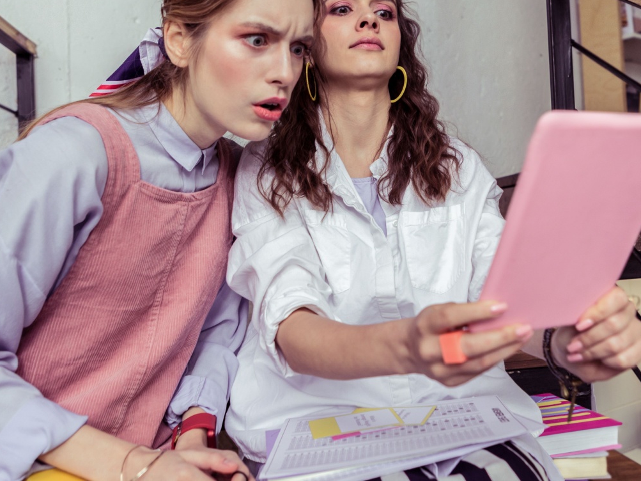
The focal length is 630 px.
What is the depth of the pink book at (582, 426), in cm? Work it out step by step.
Opposite edges: (544, 423), (621, 423)
True span ≈ 13.1 cm
Span in pixels = 621 - 544 = 77 px
Distance = focal length * true span / span in pixels = 630 * 13.1 / 77 = 107.2 cm
